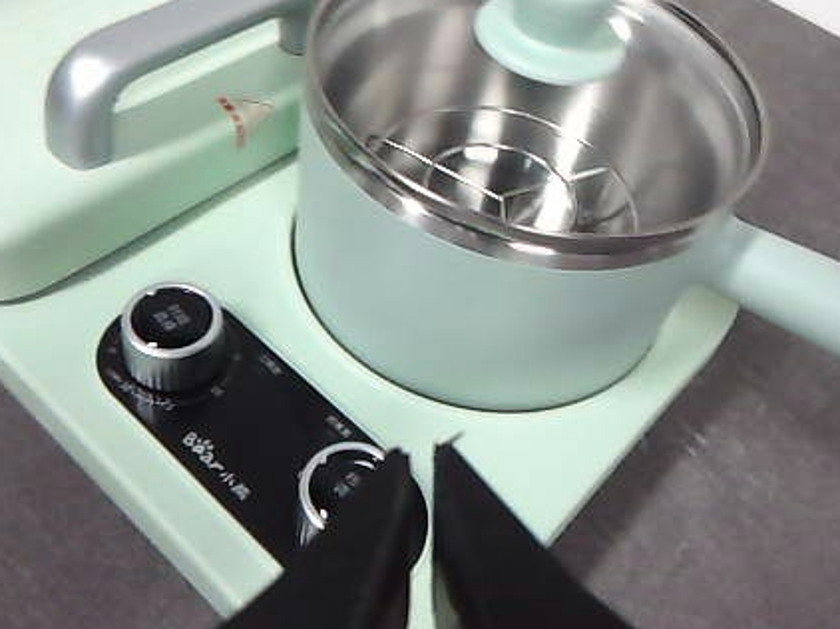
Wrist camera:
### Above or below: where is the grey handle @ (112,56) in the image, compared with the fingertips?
above

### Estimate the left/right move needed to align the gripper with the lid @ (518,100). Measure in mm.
41mm right

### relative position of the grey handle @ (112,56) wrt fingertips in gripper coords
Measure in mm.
104mm left, then 26mm up, then 206mm forward

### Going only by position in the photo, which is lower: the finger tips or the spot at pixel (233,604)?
the spot at pixel (233,604)

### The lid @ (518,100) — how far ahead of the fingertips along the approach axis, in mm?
~265mm

